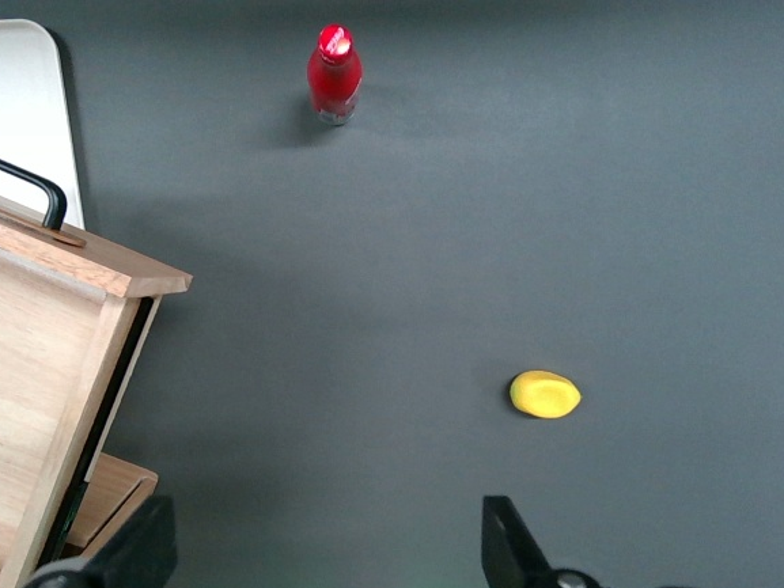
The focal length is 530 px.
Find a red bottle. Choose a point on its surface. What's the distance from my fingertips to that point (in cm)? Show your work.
Where the fingertips would meet: pixel (322, 506), depth ≈ 15.5 cm
Red bottle: pixel (336, 71), depth ≈ 45.6 cm
Ahead = object depth − fingertip depth = 45.6 − 15.5 = 30.1 cm
Right of the fingertips ≈ -0.7 cm
Down from the fingertips ≈ -27.7 cm
Distance = √(ahead² + right² + down²) = √(30.1² + (-0.7)² + (-27.7)²) = 40.9 cm
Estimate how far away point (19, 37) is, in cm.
57.6
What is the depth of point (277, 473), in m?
0.674
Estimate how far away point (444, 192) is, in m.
0.629
